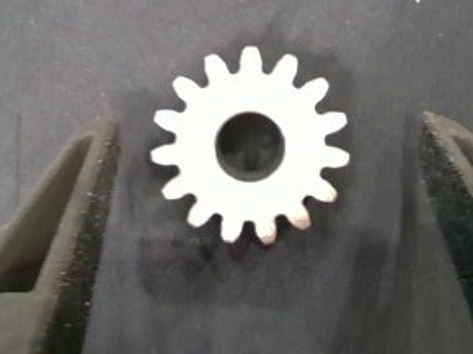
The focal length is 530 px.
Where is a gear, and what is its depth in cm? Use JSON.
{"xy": [250, 152], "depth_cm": 13.6}
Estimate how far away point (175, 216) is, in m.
0.14
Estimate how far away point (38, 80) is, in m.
0.14
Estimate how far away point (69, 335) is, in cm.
8.1
